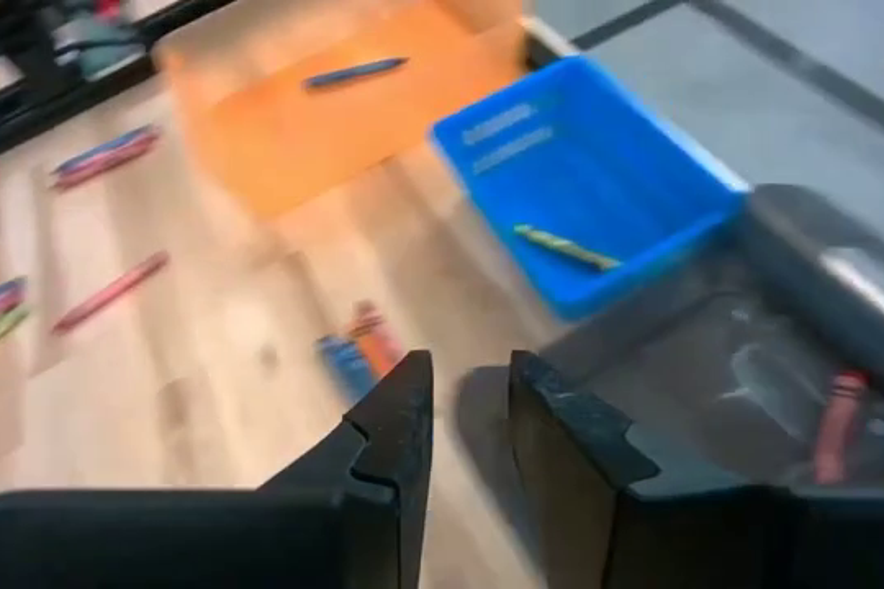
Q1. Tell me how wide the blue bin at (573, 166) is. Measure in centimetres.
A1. approximately 11.7 cm

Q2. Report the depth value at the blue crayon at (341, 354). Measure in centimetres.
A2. approximately 32.8 cm

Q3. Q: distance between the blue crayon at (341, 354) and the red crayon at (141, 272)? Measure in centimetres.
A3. approximately 18.8 cm

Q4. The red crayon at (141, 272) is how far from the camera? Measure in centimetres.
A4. approximately 40.2 cm

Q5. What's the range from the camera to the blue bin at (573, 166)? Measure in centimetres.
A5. approximately 36.9 cm

